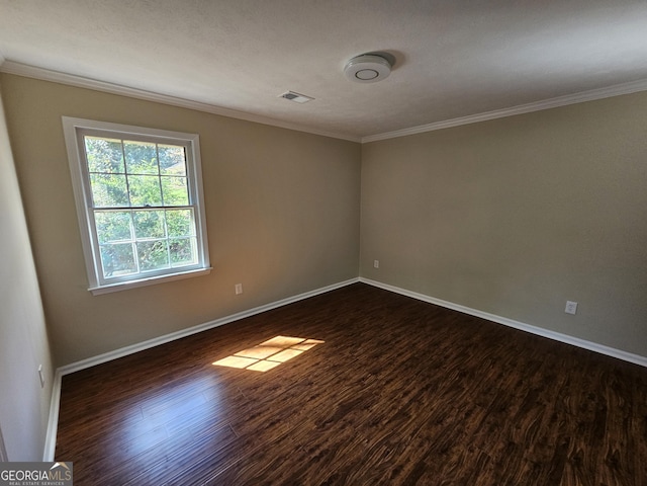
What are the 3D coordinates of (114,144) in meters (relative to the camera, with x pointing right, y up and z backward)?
(-1.77, 0.84, -2.32)

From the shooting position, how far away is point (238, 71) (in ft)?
6.39

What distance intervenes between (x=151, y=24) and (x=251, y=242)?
2194mm

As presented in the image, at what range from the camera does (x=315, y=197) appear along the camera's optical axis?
152 inches

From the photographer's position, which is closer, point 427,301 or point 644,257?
point 644,257

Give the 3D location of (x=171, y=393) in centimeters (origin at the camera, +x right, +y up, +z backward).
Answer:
(-115, -114, -207)

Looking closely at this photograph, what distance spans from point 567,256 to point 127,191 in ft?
13.6

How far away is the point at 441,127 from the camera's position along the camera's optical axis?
338cm

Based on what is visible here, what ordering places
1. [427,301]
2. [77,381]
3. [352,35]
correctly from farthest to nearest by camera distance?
1. [427,301]
2. [77,381]
3. [352,35]

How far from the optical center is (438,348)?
8.73 feet

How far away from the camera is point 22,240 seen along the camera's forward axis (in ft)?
5.84

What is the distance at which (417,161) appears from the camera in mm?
3701

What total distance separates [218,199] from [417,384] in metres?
2.56

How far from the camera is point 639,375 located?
226cm

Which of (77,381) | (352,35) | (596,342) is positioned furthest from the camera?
(596,342)

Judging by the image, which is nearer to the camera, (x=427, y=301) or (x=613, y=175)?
(x=613, y=175)

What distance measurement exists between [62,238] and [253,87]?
1.93 metres

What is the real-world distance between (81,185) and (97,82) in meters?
0.81

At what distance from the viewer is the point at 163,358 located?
8.18 ft

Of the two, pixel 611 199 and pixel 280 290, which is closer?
pixel 611 199

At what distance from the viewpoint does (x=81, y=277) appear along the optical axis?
2.25 metres

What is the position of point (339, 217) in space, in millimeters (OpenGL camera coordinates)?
(243, 400, -4234)

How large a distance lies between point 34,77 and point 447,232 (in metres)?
4.10
